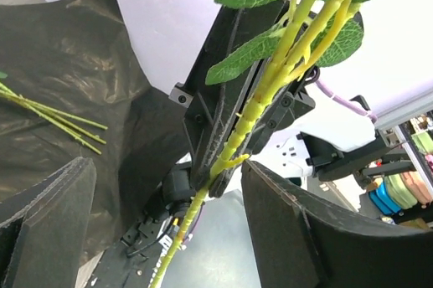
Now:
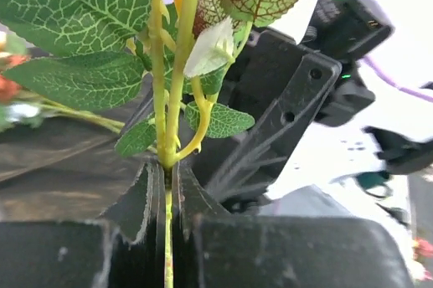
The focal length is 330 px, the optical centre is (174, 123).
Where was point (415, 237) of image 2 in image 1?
hidden
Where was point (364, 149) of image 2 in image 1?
[295, 155]
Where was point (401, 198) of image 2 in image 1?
hidden
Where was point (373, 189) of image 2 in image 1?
hidden
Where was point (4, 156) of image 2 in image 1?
out of view
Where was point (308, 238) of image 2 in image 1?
on the gripper
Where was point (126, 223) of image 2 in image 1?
on the gripper
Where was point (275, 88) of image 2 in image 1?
hidden
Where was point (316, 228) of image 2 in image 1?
on the gripper
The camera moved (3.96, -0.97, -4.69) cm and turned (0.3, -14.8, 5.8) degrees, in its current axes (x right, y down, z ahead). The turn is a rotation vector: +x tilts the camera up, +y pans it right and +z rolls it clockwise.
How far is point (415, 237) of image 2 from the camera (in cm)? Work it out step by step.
Same point in image 1: hidden, so can't triangulate
Depth by eye ≈ 101.9 cm
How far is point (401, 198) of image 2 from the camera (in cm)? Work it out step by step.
Same point in image 1: hidden, so can't triangulate
Depth by eye ≈ 103.0 cm
